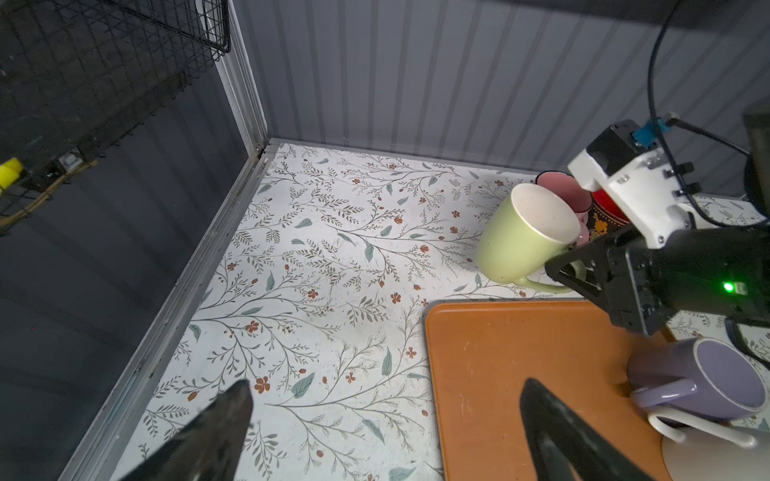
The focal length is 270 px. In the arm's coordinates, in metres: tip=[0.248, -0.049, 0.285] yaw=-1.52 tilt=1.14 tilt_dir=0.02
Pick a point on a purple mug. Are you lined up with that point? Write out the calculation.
Purple mug: at (696, 374)
Spot straight below the gripper: (369, 448)
Gap right in the picture ≈ 0.363 m
Gap up in the picture ≈ 0.055 m
Picture right, in the arm's axes = (cos(yaw), sin(yaw)) = (cos(-1.52), sin(-1.52)) = (0.051, -0.999)
Picture up, in the arm's axes = (-sin(yaw), cos(yaw)) = (0.999, 0.051)
Move = gap right × picture right + gap up × picture up = 0.363 × (0.051, -0.999) + 0.055 × (0.999, 0.051) = (0.073, -0.360) m
Goal = tip + move = (0.248, -0.049) + (0.073, -0.360) = (0.321, -0.409) m
Distance to move = √(0.073² + (-0.360)²) = 0.367 m
Lined up (within 0.02 m)? 0.367 ≥ 0.02, so no
